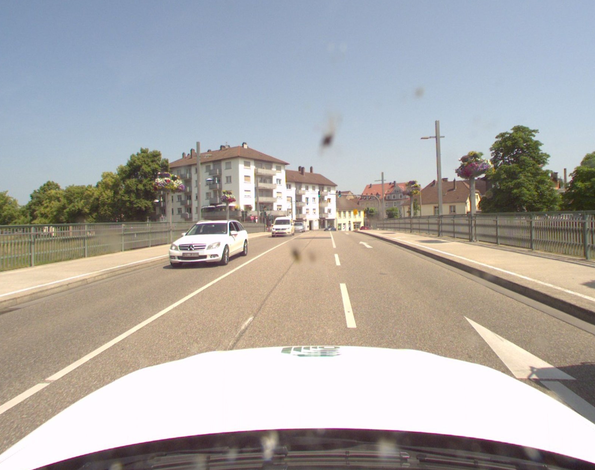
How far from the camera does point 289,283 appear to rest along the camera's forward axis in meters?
7.88

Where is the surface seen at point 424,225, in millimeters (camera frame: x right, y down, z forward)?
(9053, -654, 25457)

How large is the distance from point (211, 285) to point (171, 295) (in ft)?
3.42

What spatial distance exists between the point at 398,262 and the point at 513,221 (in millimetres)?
5393

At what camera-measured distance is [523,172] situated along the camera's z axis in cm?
4122

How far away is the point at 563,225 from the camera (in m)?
10.2

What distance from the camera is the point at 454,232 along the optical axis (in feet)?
63.4

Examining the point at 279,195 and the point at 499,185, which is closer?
the point at 499,185

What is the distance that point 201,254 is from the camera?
37.7ft

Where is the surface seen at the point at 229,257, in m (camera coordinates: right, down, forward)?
(-2.23, 0.70, 12.03)

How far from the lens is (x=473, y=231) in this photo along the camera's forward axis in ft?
54.8

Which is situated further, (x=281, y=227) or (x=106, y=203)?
(x=106, y=203)

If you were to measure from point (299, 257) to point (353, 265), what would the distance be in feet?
8.38

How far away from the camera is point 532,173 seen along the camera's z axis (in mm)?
41435

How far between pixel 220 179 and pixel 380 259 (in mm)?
65129

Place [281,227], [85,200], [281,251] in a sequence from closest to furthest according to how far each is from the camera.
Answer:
[281,251] → [281,227] → [85,200]

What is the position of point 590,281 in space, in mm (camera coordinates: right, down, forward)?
(5483, 853, 6677)

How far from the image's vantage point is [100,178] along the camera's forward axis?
7875 centimetres

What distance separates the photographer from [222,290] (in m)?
7.58

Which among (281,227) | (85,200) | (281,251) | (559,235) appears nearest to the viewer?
(559,235)

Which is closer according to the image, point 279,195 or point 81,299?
point 81,299

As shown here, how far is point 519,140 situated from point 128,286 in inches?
1809

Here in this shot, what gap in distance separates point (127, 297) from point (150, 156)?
250 feet
